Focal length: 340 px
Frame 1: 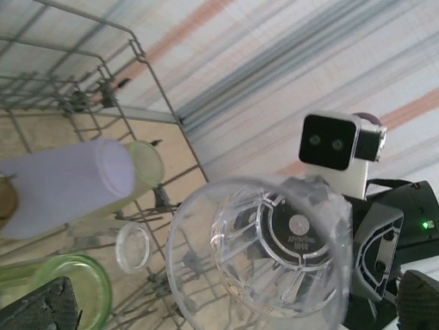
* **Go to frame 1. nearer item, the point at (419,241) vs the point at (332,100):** point at (419,241)
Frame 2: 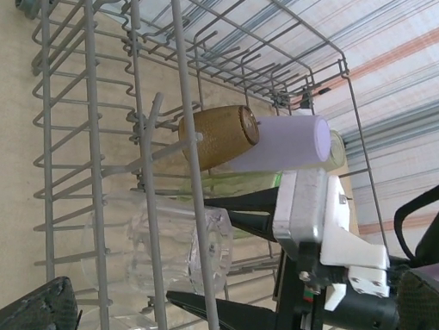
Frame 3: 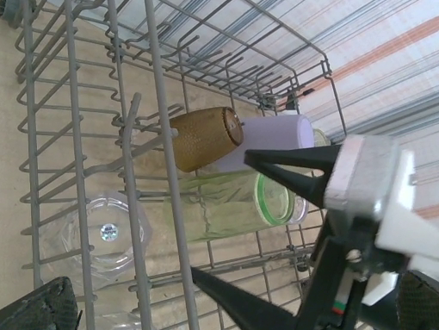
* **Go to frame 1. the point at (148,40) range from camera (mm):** 555
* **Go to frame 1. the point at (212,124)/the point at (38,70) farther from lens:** point at (212,124)
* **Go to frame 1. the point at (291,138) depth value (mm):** 816
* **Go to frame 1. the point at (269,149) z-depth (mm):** 840
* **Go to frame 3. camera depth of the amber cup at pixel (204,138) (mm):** 395
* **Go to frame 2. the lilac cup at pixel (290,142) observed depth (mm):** 424
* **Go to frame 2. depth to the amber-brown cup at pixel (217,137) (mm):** 387
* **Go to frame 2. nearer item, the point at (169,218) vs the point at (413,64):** point at (169,218)
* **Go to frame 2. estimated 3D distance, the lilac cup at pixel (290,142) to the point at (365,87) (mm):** 421
